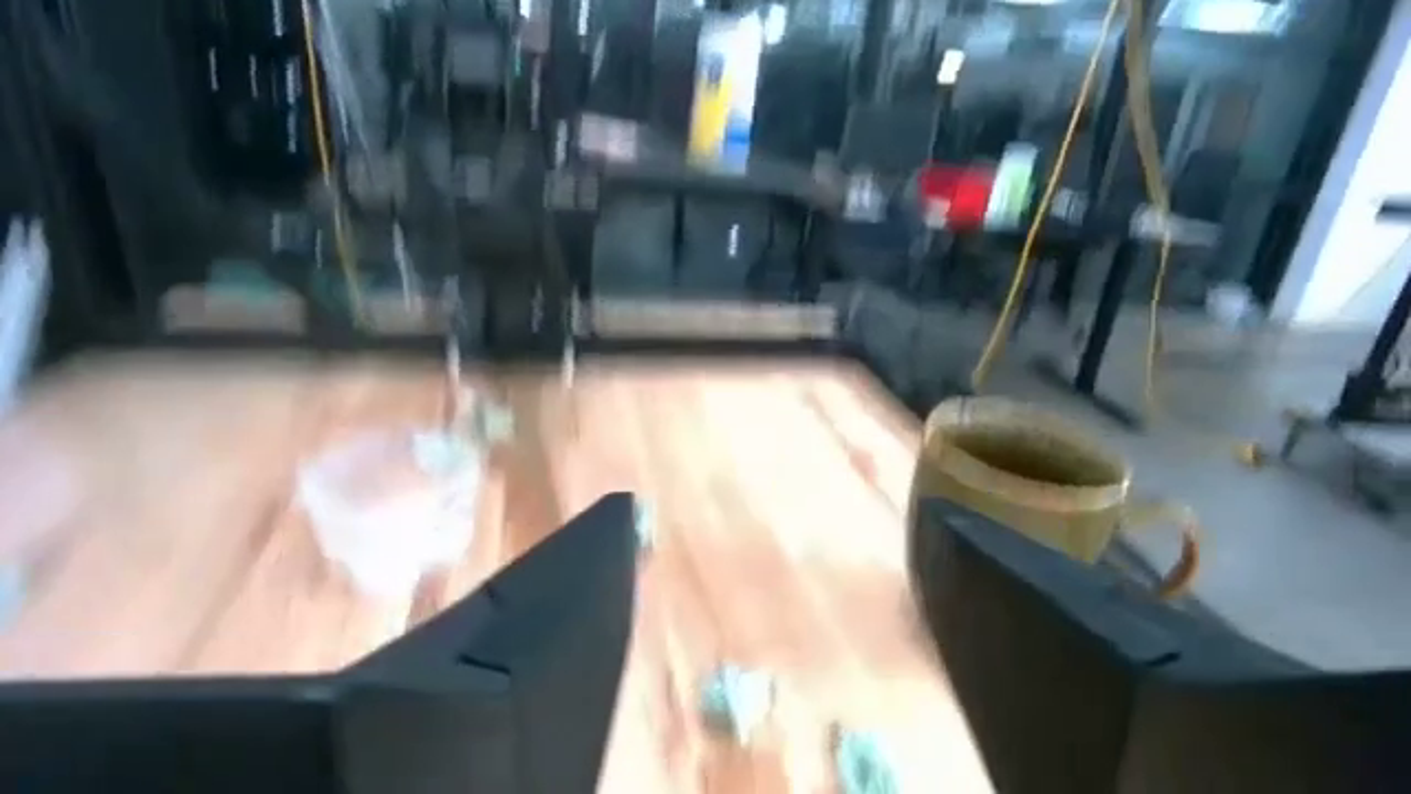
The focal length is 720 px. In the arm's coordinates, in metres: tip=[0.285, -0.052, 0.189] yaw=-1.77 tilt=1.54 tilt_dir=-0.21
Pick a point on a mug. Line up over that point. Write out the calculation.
Mug: at (1006, 462)
Spot straight below the gripper: below the image
Gap right in the image: about 0.165 m
Gap up in the image: about 0.270 m
Image right, in the arm's axes = (cos(yaw), sin(yaw)) = (cos(-1.77), sin(-1.77)) = (-0.198, -0.980)
Image up, in the arm's axes = (-sin(yaw), cos(yaw)) = (0.980, -0.198)
Move = gap right * image right + gap up * image up = 0.165 * (-0.198, -0.980) + 0.270 * (0.980, -0.198) = (0.232, -0.215) m
Target = tip + move = (0.285, -0.052) + (0.232, -0.215) = (0.517, -0.267) m
Distance to move = sqrt(0.232^2 + (-0.215)^2) = 0.316 m
Lined up already (within 0.02 m)? 0.316 >= 0.02, so no
